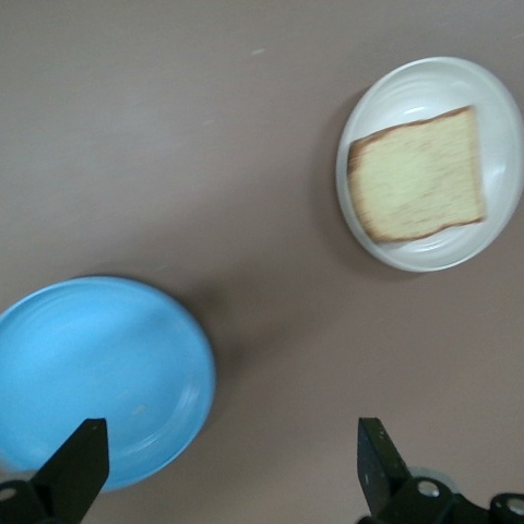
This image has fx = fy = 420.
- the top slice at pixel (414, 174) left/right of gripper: Right
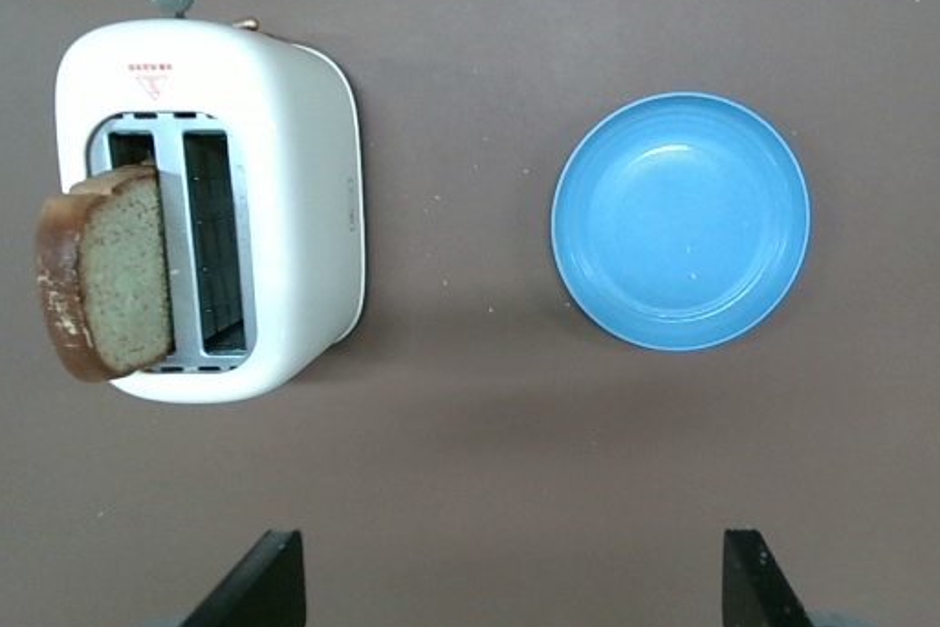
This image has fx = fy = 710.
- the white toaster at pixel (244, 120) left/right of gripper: Left
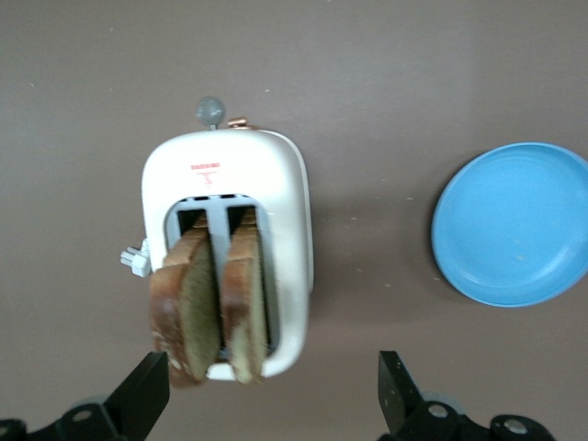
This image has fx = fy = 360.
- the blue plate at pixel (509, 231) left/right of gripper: Right
